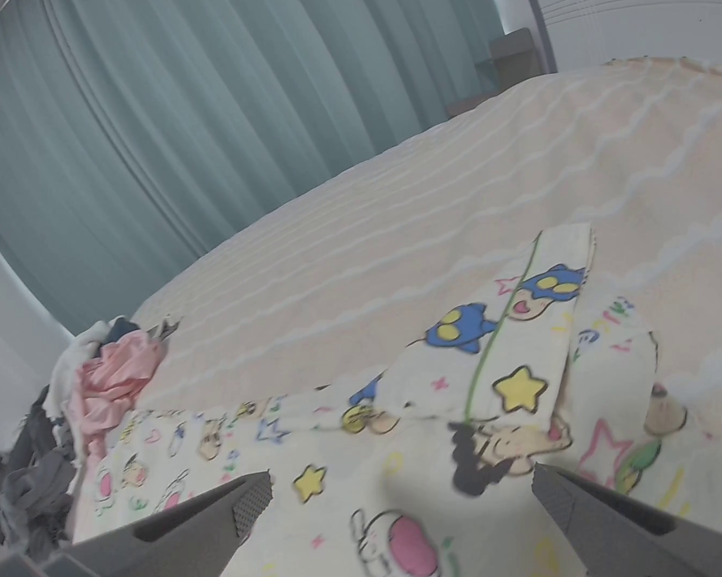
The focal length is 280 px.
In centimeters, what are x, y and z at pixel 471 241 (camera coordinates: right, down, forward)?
(10.1, -4.5, 24.6)

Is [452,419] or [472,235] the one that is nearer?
[452,419]

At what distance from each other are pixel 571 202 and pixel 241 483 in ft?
0.974

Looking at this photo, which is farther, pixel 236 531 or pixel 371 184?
pixel 371 184

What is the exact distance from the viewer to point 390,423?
0.451 feet

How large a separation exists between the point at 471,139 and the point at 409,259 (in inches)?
12.87

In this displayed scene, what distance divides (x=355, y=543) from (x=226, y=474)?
0.121 metres

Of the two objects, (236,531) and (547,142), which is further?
(547,142)

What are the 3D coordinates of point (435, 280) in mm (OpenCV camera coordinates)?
(62, -7, 228)

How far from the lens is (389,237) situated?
34.4cm

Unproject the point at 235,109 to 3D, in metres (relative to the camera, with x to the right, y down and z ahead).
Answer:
(-0.537, -0.764, 1.063)

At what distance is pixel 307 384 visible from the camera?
0.681 feet

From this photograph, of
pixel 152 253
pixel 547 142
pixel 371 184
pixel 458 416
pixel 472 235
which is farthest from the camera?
pixel 152 253

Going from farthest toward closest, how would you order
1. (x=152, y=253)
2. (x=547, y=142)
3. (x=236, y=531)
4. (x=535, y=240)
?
(x=152, y=253) > (x=547, y=142) > (x=535, y=240) > (x=236, y=531)

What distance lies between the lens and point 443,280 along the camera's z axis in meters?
0.222

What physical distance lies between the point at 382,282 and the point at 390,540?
211 millimetres

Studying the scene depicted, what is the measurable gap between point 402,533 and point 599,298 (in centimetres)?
15.1

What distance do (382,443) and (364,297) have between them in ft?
0.497

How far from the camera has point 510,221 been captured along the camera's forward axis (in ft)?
0.789

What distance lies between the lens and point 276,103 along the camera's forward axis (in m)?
1.063

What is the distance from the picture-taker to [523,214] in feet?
0.778

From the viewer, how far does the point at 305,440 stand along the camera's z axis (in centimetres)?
16.1

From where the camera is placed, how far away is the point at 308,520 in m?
0.118
